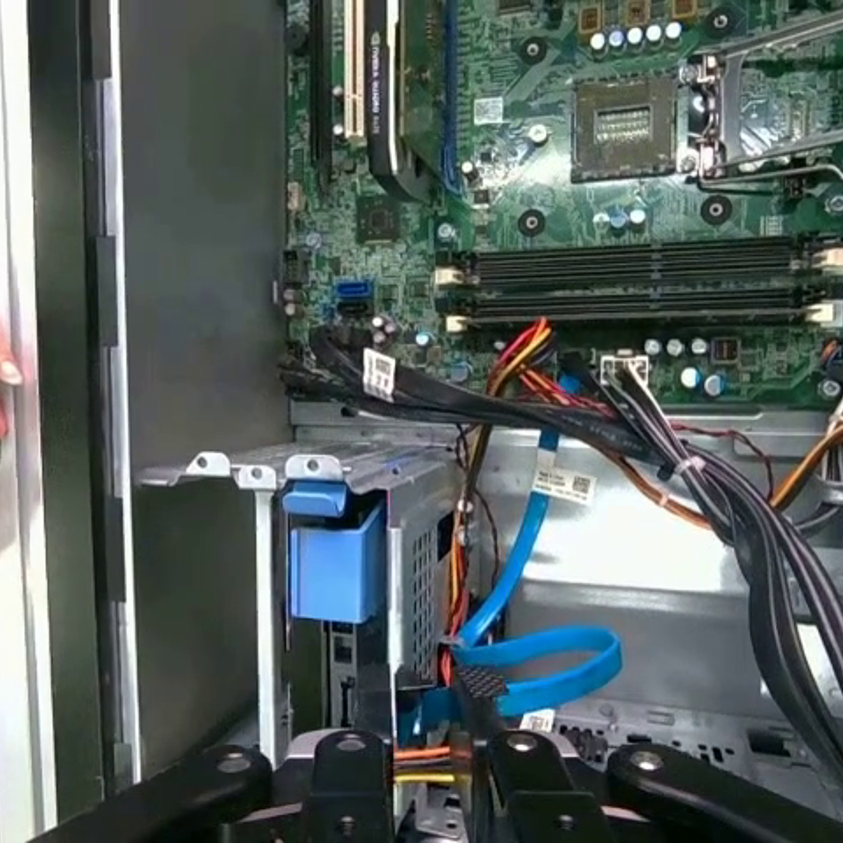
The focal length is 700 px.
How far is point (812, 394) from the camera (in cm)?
27.8
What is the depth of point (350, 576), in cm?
19.6
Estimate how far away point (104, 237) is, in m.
0.201
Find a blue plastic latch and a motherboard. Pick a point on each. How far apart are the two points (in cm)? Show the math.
Blue plastic latch: pixel (315, 499), depth ≈ 19.1 cm
Motherboard: pixel (599, 167), depth ≈ 29.7 cm
Offset across the image ≈ 17.3 cm
Depth offset = 29.7 - 19.1 = 10.6 cm
Total distance = √(offset across the image² + depth offset²) = √(17.3² + 10.6²) = 20.3 cm
